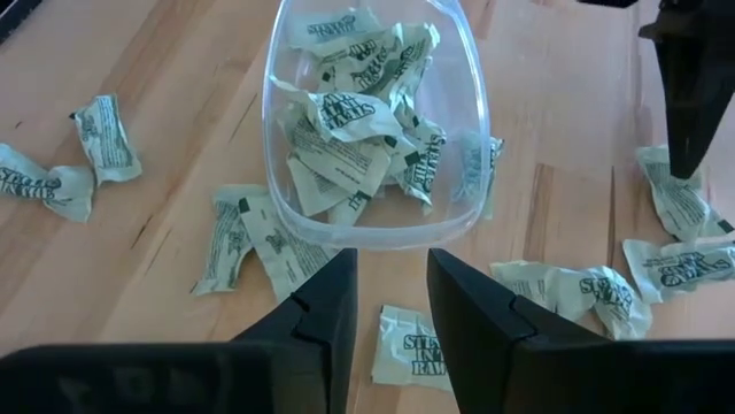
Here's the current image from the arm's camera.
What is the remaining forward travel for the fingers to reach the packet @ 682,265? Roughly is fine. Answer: 0.07 metres.
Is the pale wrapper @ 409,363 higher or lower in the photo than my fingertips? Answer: Lower.
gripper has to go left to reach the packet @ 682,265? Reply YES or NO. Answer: NO.
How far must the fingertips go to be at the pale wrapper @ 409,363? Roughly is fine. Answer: 0.08 metres.
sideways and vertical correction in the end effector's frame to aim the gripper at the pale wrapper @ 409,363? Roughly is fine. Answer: 0.01 metres to the right; 0.07 metres down.
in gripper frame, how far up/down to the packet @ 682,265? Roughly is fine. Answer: 0.04 metres down.
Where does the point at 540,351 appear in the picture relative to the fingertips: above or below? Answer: Below.
